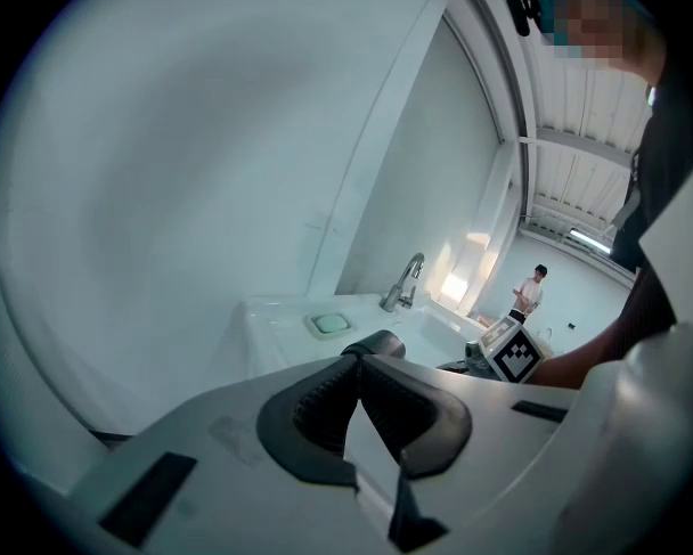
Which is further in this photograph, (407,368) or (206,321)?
(206,321)

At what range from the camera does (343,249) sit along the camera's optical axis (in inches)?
18.72

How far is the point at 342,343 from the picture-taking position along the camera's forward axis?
1.411 feet

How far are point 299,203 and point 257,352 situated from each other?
1.027 feet

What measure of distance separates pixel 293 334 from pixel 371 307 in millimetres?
326

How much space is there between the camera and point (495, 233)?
2.045 m

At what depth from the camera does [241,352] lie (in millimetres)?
431

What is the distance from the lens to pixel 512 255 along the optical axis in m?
2.834

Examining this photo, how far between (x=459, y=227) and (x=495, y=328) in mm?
1416

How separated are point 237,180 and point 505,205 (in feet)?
10.479

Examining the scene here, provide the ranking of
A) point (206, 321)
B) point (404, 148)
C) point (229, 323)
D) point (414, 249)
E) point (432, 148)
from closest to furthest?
point (206, 321)
point (229, 323)
point (404, 148)
point (432, 148)
point (414, 249)

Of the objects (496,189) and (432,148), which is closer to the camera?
(432,148)

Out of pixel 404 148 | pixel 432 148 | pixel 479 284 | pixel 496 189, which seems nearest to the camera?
pixel 404 148

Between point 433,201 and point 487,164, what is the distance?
1.075m

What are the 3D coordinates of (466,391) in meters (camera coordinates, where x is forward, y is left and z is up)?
(0.054, -0.048, -0.047)

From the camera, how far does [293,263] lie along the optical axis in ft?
1.350

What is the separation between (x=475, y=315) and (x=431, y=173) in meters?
3.055

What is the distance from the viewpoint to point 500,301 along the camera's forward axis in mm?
2941

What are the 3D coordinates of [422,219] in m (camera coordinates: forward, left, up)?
(0.875, -0.420, 0.323)

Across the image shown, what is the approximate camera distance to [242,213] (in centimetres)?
29.5

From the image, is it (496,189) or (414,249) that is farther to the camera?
(496,189)

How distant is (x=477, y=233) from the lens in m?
1.469

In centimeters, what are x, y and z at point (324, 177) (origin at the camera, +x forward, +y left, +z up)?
(35.0, 5.1, 22.5)
